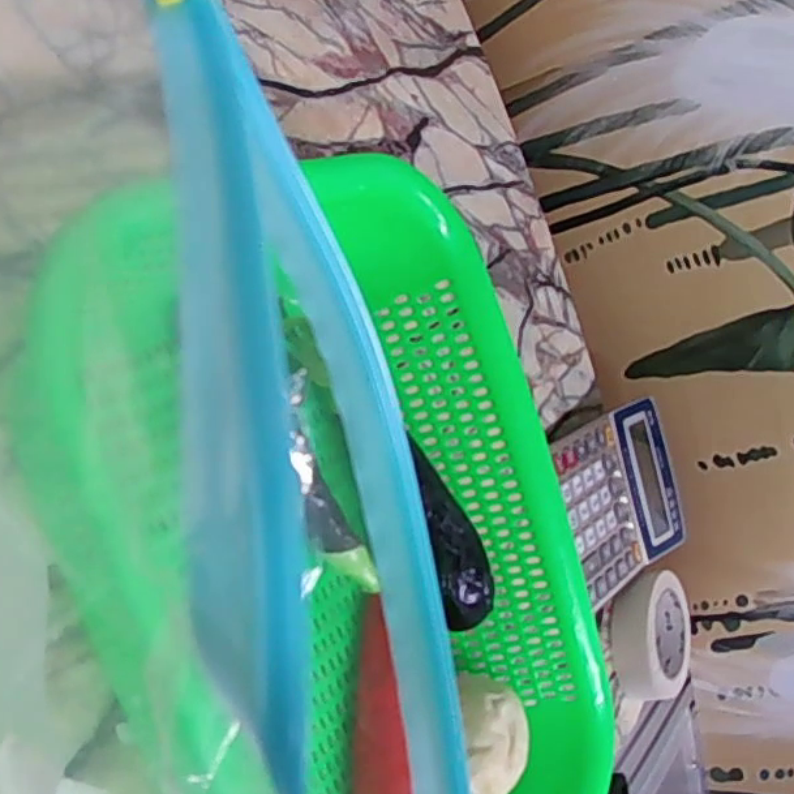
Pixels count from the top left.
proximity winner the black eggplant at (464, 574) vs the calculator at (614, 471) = black eggplant
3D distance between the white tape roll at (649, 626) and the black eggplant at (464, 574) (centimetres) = 32.9
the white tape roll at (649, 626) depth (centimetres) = 67.2
